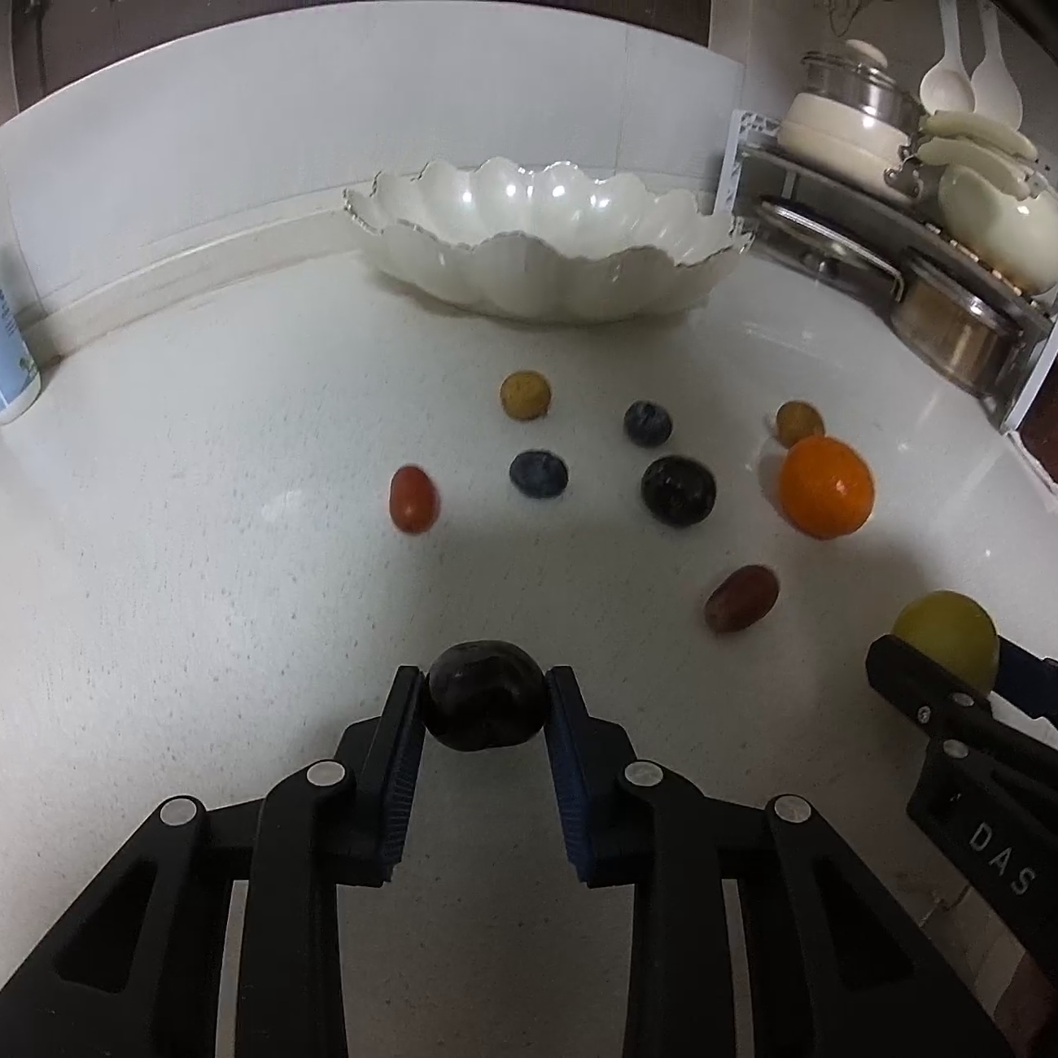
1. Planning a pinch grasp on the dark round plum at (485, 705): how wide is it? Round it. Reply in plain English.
3 cm, roughly.
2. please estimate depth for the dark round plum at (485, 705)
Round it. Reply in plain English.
Roughly 10 cm from the viewpoint.
